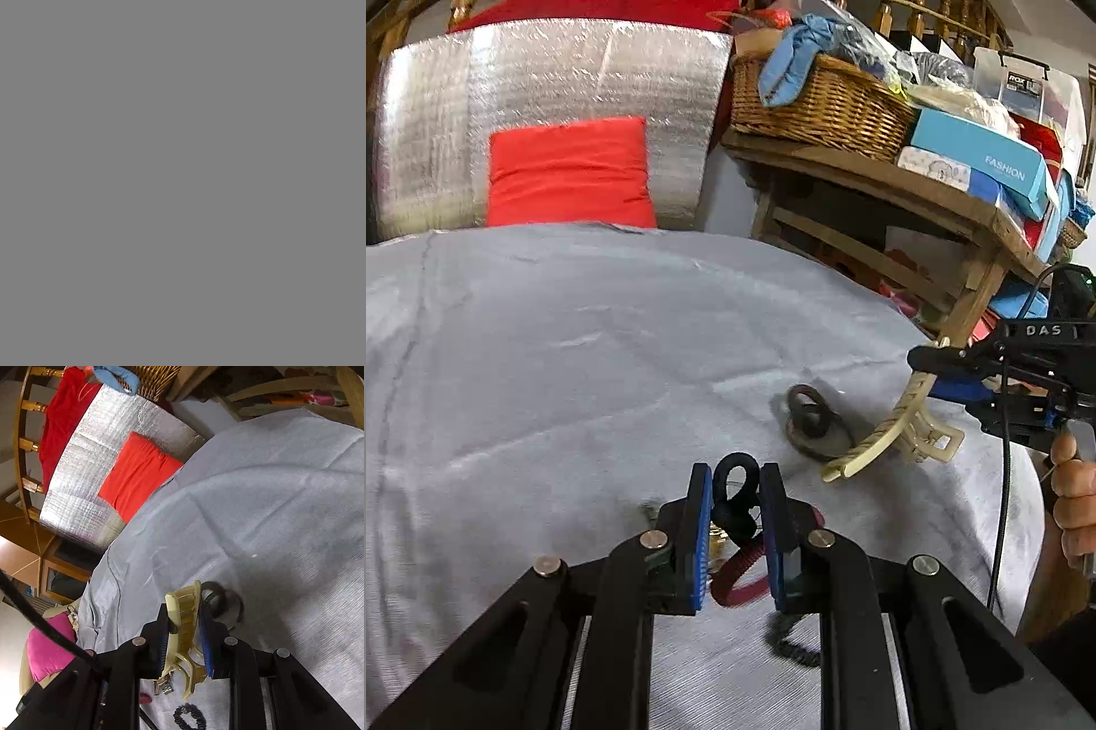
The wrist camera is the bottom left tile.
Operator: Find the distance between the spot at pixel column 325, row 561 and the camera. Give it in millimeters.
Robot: 124 millimeters.
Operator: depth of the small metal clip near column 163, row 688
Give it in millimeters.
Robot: 200 millimeters.
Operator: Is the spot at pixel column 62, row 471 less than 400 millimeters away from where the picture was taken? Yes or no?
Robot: No.
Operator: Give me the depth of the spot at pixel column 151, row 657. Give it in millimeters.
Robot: 67 millimeters.
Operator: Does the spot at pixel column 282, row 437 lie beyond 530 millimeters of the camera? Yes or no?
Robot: No.
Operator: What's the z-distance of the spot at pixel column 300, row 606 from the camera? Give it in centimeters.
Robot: 12.8 centimeters.
